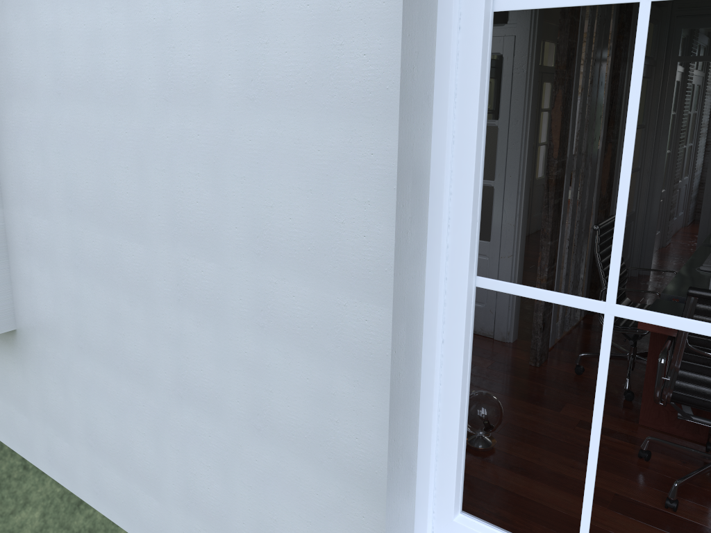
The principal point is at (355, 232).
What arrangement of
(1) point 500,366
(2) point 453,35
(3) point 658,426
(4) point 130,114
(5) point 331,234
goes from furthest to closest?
(1) point 500,366 → (3) point 658,426 → (4) point 130,114 → (5) point 331,234 → (2) point 453,35

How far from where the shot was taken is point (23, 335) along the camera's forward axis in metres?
2.83

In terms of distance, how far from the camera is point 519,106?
13.8ft

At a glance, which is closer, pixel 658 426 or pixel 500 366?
pixel 658 426

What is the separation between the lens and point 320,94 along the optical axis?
1.57 m

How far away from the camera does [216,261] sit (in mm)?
1926

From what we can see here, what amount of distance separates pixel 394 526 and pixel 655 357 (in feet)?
8.17

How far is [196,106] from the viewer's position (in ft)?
6.10

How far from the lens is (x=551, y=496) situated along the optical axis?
2.81 m

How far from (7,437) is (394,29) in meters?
2.95

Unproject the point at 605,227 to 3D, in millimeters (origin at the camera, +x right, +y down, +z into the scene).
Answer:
(1565, -26, 3854)

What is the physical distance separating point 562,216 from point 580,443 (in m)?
1.58

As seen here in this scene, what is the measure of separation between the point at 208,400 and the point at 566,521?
1.66 m

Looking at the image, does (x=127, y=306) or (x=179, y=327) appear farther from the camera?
(x=127, y=306)

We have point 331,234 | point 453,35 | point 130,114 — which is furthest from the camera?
point 130,114

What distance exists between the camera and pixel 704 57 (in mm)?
5750

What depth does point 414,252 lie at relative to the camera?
1.26 meters

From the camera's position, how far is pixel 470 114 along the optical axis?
1208mm

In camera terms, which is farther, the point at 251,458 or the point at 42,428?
the point at 42,428

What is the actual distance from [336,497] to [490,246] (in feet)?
9.82

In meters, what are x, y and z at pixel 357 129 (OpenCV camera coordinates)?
(0.00, -0.25, 1.52)

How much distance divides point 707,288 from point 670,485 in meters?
1.18

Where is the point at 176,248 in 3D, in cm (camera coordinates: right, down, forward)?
(-60, 6, 204)
